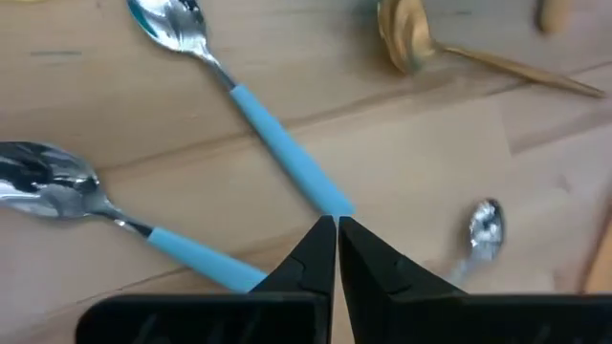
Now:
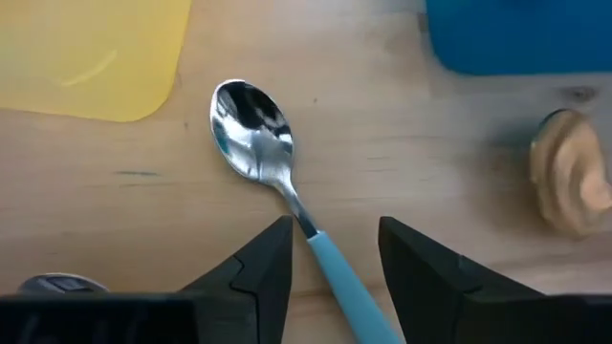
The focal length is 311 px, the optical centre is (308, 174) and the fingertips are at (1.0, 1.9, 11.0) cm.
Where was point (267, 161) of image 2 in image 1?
[183, 30]
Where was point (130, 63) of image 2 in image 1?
out of view
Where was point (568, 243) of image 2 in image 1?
[408, 79]
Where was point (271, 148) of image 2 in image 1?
[184, 18]
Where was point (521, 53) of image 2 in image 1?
out of view
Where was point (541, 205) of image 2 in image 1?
[388, 50]
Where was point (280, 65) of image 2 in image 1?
out of view
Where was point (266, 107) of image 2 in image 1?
out of view
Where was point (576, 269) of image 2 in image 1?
[413, 98]
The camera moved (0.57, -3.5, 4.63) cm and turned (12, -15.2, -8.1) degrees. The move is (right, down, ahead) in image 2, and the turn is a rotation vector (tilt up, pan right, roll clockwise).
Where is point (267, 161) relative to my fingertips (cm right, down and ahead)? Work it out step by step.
In image 1: (183, 30)
Lens distortion: small
With the camera's turn undone = (183, 30) rotated by (-12, 15.2, 8.1) degrees = (291, 100)
Parallax in y = 100 - 161 = -61 px
Pixels from centre = 100 - 174 = -74 px
Depth = (focal length * move down - pixels from centre * move ahead) / parallax = (311 * (-3.5) - (-74) * 4.63) / (-61) = (-1088.5 - (-342.62)) / (-61) = -745.88 / (-61) = 12.2 cm
Right of the camera = (x - centre x) * depth / focal length = (267 - 308) * 12.2 / 311 = -1.6 cm
Down from the camera = (y - centre y) * depth / focal length = (161 - 174) * 12.2 / 311 = -0.5 cm
Offset = (right, down, depth) - fingertips = (-1.6, -0.5, 12.2) - (1.0, 1.9, 11.0) = (-2.6, -2.4, 1.2) cm
Is that point where the fingertips would close? no
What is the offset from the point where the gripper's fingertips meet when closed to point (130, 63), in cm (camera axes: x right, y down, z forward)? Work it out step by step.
In image 1: out of view, so can't triangulate
Estimated depth ≈ 13.4 cm
Right of the camera ≈ -7.8 cm
Down from the camera ≈ -4.9 cm
Offset = (right, down, depth) - fingertips = (-7.8, -4.9, 13.4) - (1.0, 1.9, 11.0) = (-8.8, -6.8, 2.4) cm
Is that point where the fingertips would close? no
